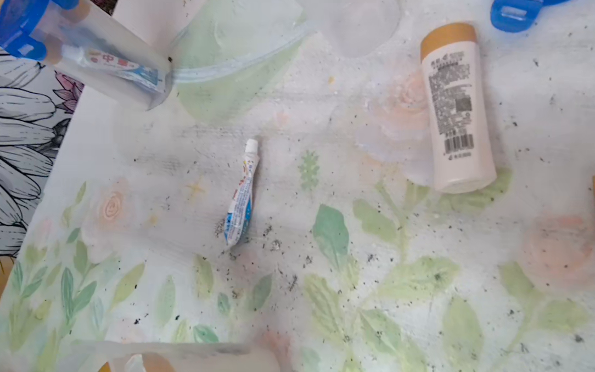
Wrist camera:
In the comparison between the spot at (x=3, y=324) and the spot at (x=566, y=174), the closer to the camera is the spot at (x=566, y=174).
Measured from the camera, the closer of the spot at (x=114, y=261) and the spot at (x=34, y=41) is the spot at (x=34, y=41).
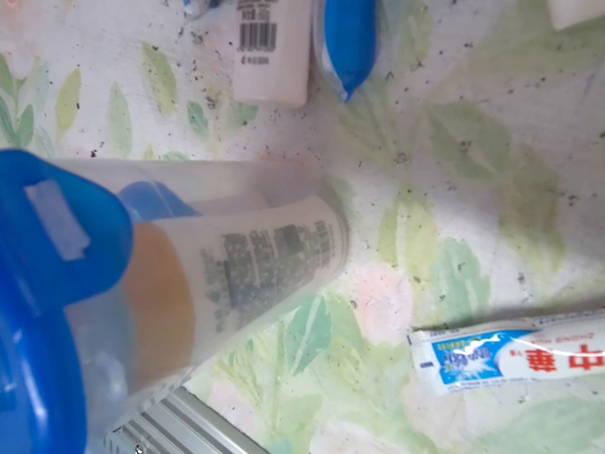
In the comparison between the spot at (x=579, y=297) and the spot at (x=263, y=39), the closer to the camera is the spot at (x=579, y=297).
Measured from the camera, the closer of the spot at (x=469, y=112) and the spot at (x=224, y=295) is the spot at (x=224, y=295).
